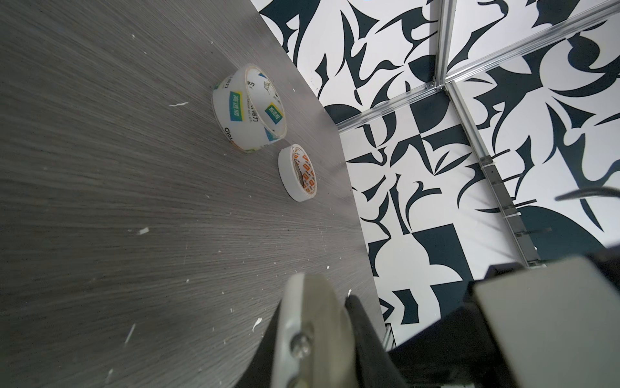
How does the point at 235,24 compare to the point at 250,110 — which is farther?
the point at 235,24

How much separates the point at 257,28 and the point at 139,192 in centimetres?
40.9

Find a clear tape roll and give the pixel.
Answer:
(249, 111)

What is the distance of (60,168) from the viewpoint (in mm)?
121

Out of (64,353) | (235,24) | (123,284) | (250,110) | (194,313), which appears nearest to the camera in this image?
(64,353)

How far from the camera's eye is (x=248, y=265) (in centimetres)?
22.9

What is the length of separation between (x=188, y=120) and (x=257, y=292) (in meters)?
0.178

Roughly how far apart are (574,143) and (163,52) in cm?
101.4

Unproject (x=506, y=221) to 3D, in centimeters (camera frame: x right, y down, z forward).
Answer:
(57.6, 10.5, 66.0)

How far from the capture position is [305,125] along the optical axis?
0.534 m

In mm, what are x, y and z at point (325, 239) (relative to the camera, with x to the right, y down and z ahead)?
(18, 105, 449)

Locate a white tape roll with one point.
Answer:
[297, 173]

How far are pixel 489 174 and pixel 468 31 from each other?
1.365ft

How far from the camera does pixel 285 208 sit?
335mm

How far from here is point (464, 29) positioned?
2.126ft

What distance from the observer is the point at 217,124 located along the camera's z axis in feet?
0.812

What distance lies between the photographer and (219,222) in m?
0.211

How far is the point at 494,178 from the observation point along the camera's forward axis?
68.4cm

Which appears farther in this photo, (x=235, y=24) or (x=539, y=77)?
(x=539, y=77)
